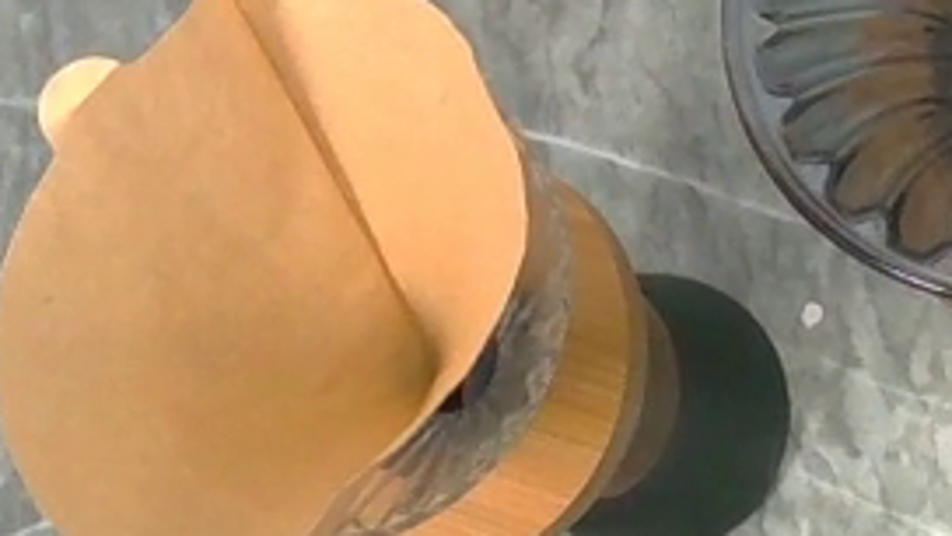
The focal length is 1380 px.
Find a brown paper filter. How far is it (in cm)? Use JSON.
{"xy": [260, 264], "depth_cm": 27.5}
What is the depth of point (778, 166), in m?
0.224
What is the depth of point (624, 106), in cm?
46.3
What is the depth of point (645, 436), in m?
0.345
